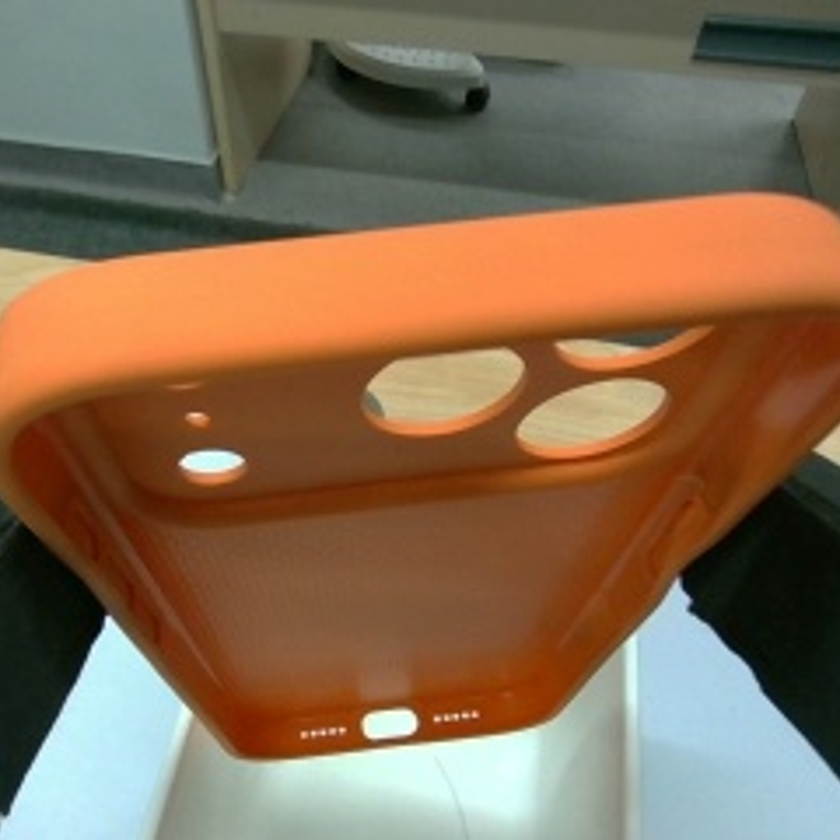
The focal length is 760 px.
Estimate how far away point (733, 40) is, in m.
1.098
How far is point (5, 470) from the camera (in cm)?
5.7
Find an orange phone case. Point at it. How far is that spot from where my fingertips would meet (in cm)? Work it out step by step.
Where the fingertips would meet: at (395, 463), depth ≈ 11.2 cm
Orange phone case: at (376, 565), depth ≈ 9.3 cm
Forward = object depth − fingertip depth = 9.3 − 11.2 = -1.9 cm
Right of the fingertips ≈ -0.4 cm
Down from the fingertips ≈ 1.1 cm
Distance = √(forward² + right² + down²) = √((-1.9)² + (-0.4)² + 1.1²) = 2.2 cm
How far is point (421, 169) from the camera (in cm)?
156.0
